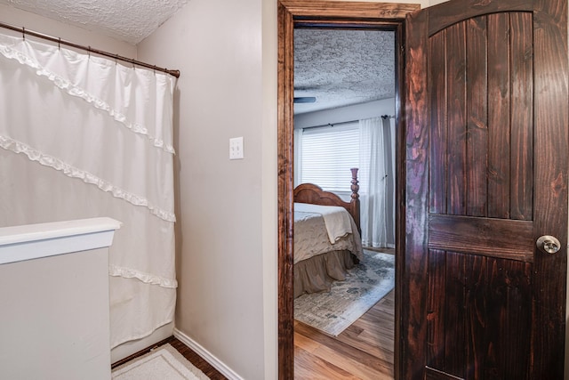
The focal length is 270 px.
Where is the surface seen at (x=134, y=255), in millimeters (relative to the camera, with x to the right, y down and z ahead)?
(-958, 421, 1708)

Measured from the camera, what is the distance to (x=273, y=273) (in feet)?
4.51

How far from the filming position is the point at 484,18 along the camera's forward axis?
1.20m

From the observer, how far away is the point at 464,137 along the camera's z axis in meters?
1.26

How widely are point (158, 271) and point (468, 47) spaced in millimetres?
2161

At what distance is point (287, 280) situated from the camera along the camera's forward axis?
1.39 m

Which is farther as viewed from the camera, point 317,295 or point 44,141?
point 317,295

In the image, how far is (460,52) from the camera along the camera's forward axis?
125 centimetres

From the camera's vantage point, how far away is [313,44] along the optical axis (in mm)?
2566

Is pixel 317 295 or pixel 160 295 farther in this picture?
pixel 317 295

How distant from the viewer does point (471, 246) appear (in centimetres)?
126

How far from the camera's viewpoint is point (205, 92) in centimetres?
164

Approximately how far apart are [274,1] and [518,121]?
4.16 feet

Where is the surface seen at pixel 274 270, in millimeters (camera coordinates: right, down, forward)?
(-53, 418, 1381)

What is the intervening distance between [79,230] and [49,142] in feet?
3.60

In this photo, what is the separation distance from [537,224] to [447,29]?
3.19 ft

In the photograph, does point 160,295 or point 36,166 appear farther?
point 160,295

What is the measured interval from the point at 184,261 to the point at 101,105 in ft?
3.66

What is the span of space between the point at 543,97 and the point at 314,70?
2481 millimetres

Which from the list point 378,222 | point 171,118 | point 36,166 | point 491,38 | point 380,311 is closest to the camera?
point 491,38

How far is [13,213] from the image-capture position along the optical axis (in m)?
1.37

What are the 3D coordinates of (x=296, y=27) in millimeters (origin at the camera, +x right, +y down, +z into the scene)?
(65, -877, 1439)

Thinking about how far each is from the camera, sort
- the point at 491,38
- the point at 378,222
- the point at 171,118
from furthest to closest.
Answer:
the point at 378,222 > the point at 171,118 > the point at 491,38
